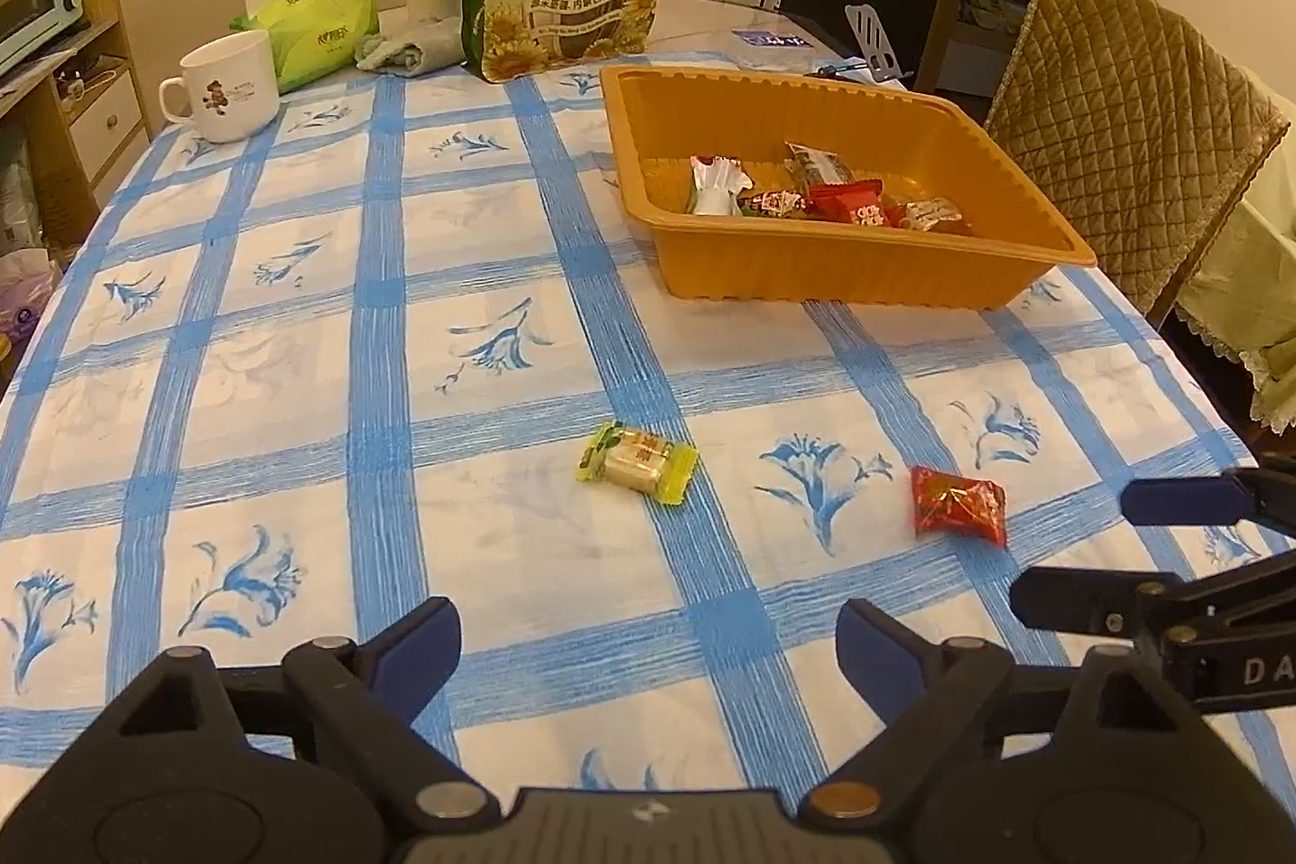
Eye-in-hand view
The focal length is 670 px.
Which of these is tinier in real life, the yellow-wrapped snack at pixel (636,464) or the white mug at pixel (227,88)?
the yellow-wrapped snack
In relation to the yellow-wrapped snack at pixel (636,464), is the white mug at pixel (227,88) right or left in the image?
left
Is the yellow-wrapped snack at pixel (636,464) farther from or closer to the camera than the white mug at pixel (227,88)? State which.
closer
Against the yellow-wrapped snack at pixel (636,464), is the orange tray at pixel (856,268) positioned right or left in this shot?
right
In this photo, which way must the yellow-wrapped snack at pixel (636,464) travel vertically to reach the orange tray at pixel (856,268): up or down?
up
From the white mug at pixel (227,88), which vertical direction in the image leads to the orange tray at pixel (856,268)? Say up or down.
down
